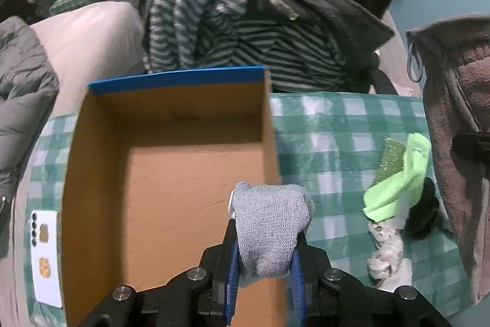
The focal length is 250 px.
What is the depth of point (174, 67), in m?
0.46
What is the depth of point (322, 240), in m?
0.30
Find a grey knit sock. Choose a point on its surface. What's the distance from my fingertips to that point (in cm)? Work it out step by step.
Where the fingertips would meet: at (262, 226), depth ≈ 13.1 cm
Grey knit sock: at (271, 215), depth ≈ 10.1 cm
Forward = object depth − fingertip depth = 10.1 − 13.1 = -3.0 cm
Right of the fingertips ≈ 0.4 cm
Down from the fingertips ≈ -1.3 cm
Total distance = √(forward² + right² + down²) = √((-3.0)² + 0.4² + (-1.3)²) = 3.3 cm
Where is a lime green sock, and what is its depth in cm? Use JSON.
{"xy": [380, 199], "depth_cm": 31.0}
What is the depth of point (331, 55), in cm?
51.3
